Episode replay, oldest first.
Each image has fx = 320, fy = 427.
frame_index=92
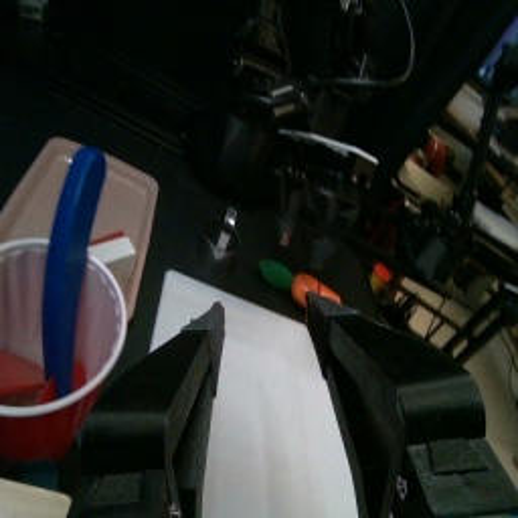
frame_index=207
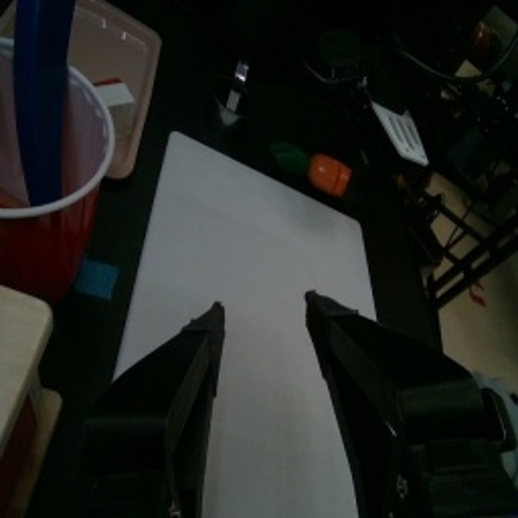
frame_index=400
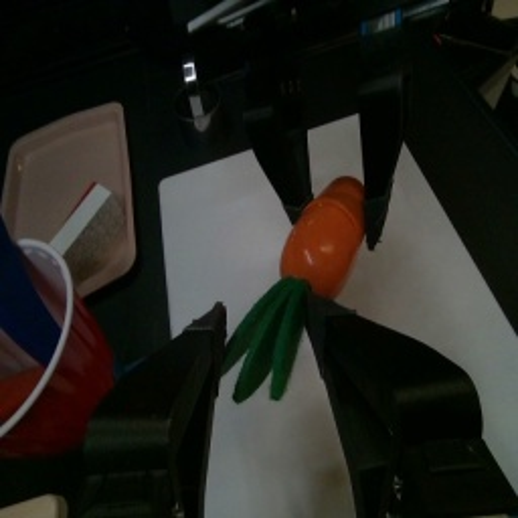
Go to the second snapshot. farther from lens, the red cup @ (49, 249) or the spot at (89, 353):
The spot at (89, 353).
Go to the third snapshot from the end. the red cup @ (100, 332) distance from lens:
23 cm.
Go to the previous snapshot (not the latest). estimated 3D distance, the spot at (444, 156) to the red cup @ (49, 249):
74 cm.
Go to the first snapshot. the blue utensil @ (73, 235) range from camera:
20 cm.
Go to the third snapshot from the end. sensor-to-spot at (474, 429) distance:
7 cm.
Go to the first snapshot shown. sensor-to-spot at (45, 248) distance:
22 cm.
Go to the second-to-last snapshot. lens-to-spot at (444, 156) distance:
68 cm.
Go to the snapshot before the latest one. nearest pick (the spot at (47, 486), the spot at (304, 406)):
The spot at (47, 486).
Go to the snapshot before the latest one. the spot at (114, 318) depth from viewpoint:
25 cm.
